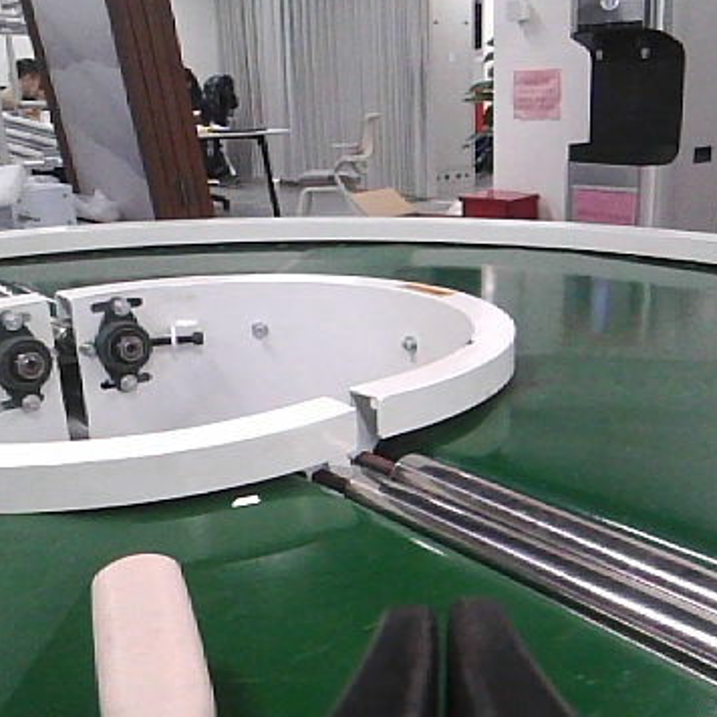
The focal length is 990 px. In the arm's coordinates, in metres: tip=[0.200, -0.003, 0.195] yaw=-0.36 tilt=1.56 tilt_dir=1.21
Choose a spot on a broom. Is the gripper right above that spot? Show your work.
Broom: at (154, 711)
Going straight down, the gripper lands at: (434, 676)
Gap right in the picture ~ -0.097 m
Gap up in the picture ~ 0.191 m, after correcting for the viewing angle (in raw pixels, the point is below the landing spot)
Picture right, in the arm's axes = (cos(yaw), sin(yaw)) = (cos(-0.36), sin(-0.36)) = (0.936, -0.352)
Picture up, in the arm's axes = (-sin(yaw), cos(yaw)) = (0.352, 0.936)
Move = gap right * picture right + gap up * picture up = -0.097 * (0.936, -0.352) + 0.191 * (0.352, 0.936) = (-0.024, 0.213) m
Target = tip + move = (0.200, -0.003) + (-0.024, 0.213) = (0.176, 0.210) m
Distance to move = sqrt((-0.024)**2 + 0.213**2) = 0.214 m
Lined up (within 0.02 m)? 0.214 >= 0.02, so no
